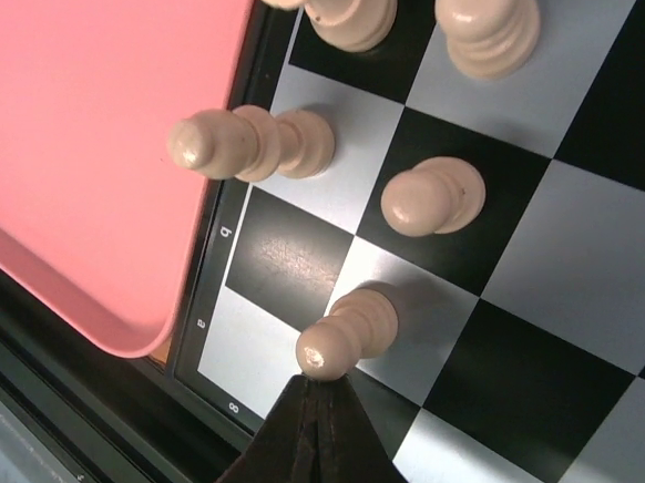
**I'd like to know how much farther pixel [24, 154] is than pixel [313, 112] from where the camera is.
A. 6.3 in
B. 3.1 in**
B.

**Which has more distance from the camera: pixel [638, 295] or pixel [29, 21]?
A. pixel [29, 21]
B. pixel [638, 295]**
A.

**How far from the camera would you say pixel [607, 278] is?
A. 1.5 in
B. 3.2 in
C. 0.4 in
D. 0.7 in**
B.

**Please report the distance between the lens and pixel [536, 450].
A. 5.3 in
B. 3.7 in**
B.

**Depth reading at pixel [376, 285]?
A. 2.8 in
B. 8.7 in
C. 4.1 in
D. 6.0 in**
C.

